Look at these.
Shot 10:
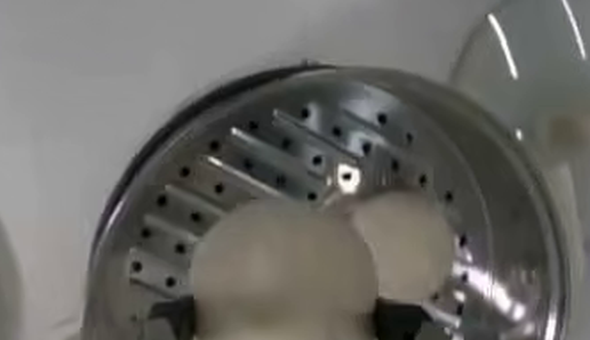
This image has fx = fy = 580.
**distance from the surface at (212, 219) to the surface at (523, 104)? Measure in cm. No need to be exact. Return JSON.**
{"value_cm": 37}

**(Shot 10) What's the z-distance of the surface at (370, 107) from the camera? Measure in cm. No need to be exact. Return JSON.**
{"value_cm": 39}

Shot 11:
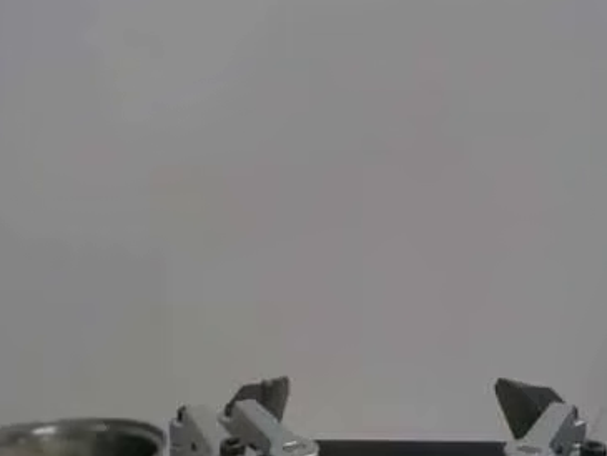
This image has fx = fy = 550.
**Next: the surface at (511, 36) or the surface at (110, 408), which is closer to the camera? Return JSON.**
{"value": "surface at (511, 36)"}

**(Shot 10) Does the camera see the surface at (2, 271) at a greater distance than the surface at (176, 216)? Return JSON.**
{"value": true}

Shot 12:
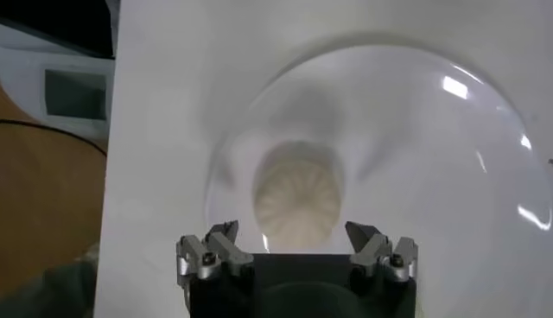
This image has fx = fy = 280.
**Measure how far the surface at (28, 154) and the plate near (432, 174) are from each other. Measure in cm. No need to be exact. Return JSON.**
{"value_cm": 129}

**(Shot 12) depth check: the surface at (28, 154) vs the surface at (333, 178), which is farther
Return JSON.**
{"value": "surface at (28, 154)"}

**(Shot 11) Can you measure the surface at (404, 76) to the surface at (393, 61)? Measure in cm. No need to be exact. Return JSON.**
{"value_cm": 2}

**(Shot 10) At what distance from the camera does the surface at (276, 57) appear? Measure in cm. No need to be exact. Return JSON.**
{"value_cm": 52}

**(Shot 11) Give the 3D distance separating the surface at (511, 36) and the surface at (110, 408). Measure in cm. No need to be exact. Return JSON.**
{"value_cm": 61}

